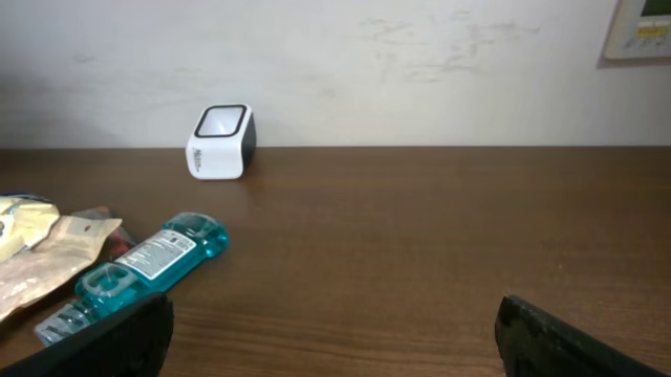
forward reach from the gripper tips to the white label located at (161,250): 20.8 centimetres
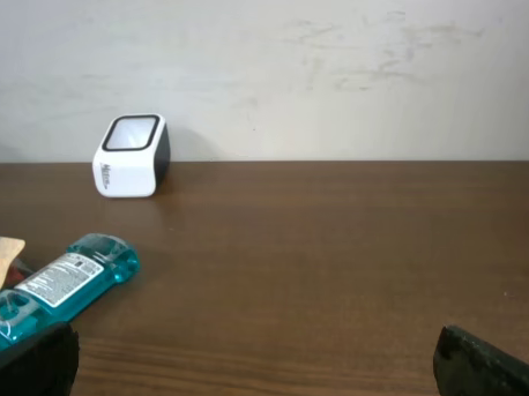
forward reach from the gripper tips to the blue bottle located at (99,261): 23.0 centimetres
